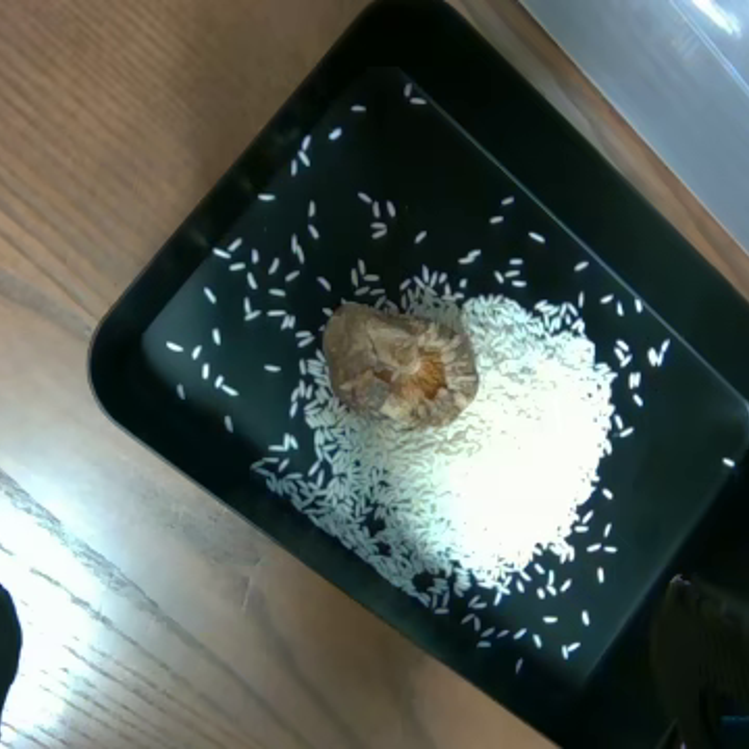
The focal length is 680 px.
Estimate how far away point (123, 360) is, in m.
0.254
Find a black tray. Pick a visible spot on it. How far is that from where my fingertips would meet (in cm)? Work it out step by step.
Where the fingertips would meet: at (330, 614), depth: about 9.5 cm
Black tray: at (446, 152), depth: about 28.2 cm
Forward = object depth - fingertip depth = 28.2 - 9.5 = 18.7 cm
Right of the fingertips: about 4.6 cm
Down from the fingertips: about -12.7 cm
Total distance = sqrt(forward^2 + right^2 + down^2) = sqrt(18.7^2 + 4.6^2 + (-12.7)^2) = 23.1 cm
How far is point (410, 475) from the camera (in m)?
0.283
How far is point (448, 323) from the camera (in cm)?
28.3
